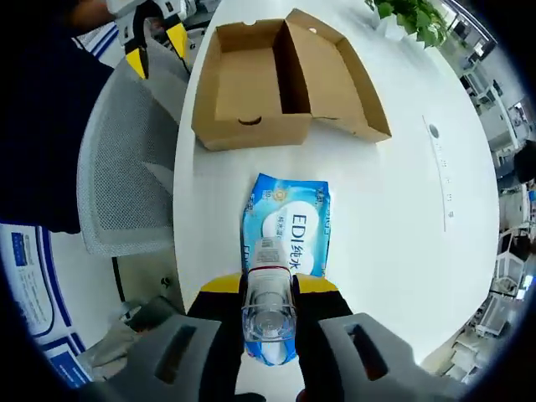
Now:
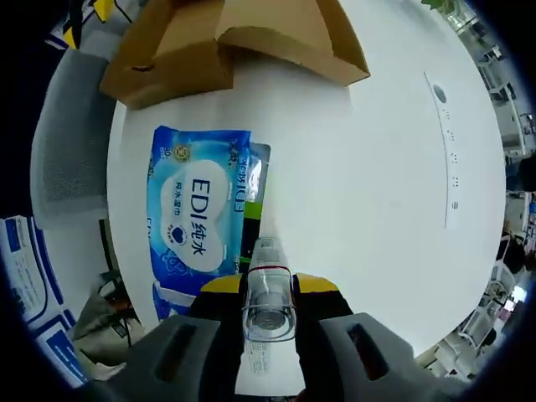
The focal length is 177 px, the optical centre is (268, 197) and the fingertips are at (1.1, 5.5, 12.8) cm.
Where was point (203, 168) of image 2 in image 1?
[299, 207]
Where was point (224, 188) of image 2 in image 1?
[316, 220]
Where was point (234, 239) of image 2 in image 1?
[321, 255]
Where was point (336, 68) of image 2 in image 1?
[375, 136]
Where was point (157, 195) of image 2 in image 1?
[257, 227]
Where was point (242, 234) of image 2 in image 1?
[326, 250]
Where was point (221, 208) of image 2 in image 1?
[313, 234]
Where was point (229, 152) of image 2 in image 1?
[316, 195]
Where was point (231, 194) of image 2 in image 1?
[319, 224]
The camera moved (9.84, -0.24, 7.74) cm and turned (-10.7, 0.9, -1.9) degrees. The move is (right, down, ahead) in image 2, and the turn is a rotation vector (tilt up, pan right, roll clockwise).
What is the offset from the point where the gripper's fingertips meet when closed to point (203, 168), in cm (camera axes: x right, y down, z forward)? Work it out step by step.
In image 1: (299, 207)
Lens distortion: small
With the camera's turn undone = (299, 207) rotated by (10.7, -0.9, 1.9) degrees = (297, 175)
Disparity in x = 297 - 203 = 94 px
Pixels from centre = 297 - 268 = 29 px
Depth = (focal length * move right - pixels from centre * move ahead) / disparity = (177 * 9.84 - 29 * 7.74) / 94 = (1741.68 - 224.46) / 94 = 1517.22 / 94 = 16.1 cm
Right of the camera: about -6.4 cm
Down from the camera: about -2.8 cm
From the fingertips = (right, down, depth) - fingertips = (-6.4, -2.8, 16.1) - (1.1, 5.5, 12.8) = (-7.5, -8.3, 3.3) cm
Would closing now pinch that exact spot? no
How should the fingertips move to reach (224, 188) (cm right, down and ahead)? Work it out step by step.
In image 1: (316, 220)
Lens distortion: small
With the camera's turn undone = (316, 220) rotated by (10.7, -0.9, 1.9) degrees = (312, 188)
Disparity in x = 312 - 224 = 88 px
Pixels from centre = 312 - 268 = 44 px
Depth = (focal length * move right - pixels from centre * move ahead) / disparity = (177 * 9.84 - 44 * 7.74) / 88 = (1741.68 - 340.56) / 88 = 1401.12 / 88 = 15.9 cm
Right of the camera = (x - centre x) * depth / focal length = (224 - 268) * 15.9 / 177 = -4.0 cm
Down from the camera = (y - centre y) * depth / focal length = (188 - 197) * 15.9 / 177 = -0.8 cm
From the fingertips = (right, down, depth) - fingertips = (-4.0, -0.8, 15.9) - (1.1, 5.5, 12.8) = (-5.1, -6.3, 3.1) cm
Would closing now pinch that exact spot? no
